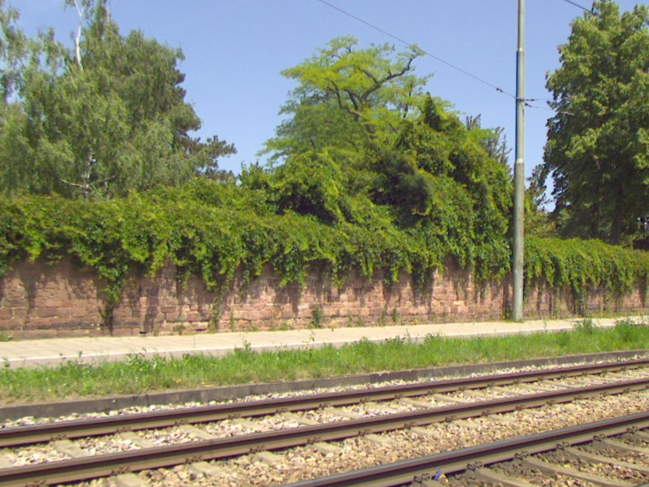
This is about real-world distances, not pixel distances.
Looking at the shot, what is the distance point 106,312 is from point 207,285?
2218 millimetres

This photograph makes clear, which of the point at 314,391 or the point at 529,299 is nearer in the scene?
the point at 314,391

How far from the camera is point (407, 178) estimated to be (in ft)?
64.5

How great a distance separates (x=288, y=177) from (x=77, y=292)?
6.25 metres

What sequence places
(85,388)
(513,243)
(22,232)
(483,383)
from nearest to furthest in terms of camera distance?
(85,388)
(483,383)
(22,232)
(513,243)

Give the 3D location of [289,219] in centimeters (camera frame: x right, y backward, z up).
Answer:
(-82, -1718, 53)

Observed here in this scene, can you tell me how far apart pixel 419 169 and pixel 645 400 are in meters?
11.2

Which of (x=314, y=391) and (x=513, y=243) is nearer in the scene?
(x=314, y=391)

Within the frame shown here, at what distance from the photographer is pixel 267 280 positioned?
16.7 m

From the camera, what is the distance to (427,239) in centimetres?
1980

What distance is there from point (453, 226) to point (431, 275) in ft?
5.16

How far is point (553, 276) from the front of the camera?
79.0ft

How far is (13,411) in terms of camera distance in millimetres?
7470

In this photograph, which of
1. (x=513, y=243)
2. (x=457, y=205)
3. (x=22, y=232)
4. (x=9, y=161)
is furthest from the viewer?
(x=9, y=161)

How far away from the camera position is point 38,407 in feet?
25.0

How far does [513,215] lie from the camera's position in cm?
2267

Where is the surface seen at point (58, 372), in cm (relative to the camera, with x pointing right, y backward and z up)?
(-320, -878, -150)

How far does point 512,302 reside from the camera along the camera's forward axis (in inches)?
895

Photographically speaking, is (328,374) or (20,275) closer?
(328,374)

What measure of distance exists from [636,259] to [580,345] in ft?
51.2

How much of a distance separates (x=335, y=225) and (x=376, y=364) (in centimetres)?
770

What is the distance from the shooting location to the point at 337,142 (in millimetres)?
37503

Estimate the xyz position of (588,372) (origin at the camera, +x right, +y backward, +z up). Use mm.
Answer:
(4583, -12294, -2155)
